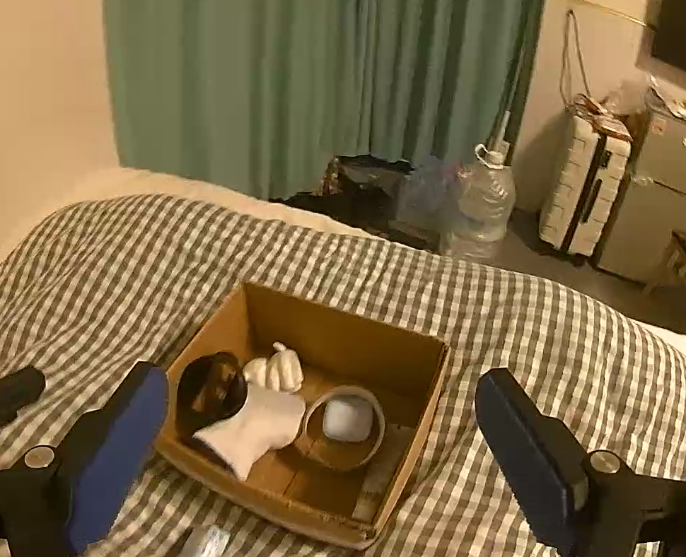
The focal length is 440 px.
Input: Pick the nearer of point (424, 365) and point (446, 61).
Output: point (424, 365)
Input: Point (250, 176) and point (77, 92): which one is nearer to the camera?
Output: point (77, 92)
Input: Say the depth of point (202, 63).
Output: 113 cm
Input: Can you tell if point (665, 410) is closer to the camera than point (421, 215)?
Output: yes
